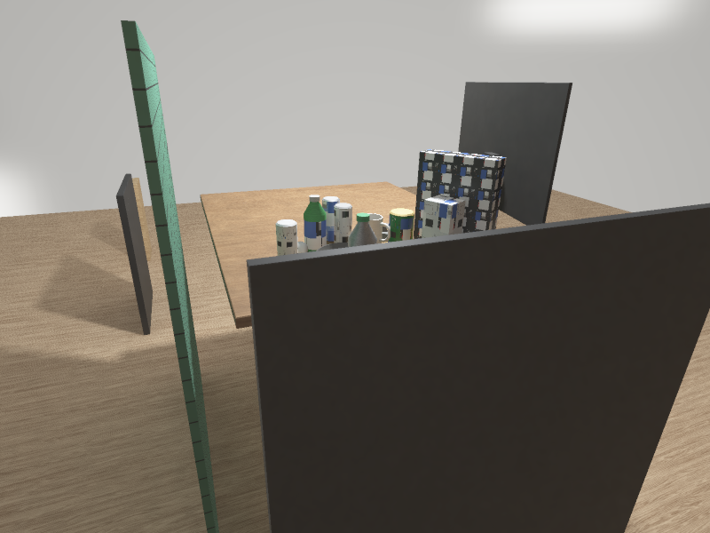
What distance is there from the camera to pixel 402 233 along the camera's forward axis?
127.0 cm

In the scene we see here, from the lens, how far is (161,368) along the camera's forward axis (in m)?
2.242

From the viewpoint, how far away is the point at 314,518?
68.6 cm

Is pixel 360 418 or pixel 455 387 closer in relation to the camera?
pixel 360 418

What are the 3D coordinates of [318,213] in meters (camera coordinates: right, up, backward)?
(-0.102, 0.147, -1.206)

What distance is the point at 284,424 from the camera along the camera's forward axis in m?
0.593

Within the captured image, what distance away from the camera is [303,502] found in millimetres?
663

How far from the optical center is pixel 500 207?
1234mm

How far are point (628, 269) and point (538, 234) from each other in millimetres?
237

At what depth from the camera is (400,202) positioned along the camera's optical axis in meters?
1.814

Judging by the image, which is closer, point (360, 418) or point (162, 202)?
point (360, 418)

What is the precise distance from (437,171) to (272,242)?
549 millimetres

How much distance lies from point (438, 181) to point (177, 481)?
1429mm

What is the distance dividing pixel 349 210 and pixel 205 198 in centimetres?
86.3

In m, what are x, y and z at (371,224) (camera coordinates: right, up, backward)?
(0.048, 0.124, -1.278)

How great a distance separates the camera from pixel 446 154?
3.598 feet

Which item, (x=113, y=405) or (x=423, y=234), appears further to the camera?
(x=113, y=405)
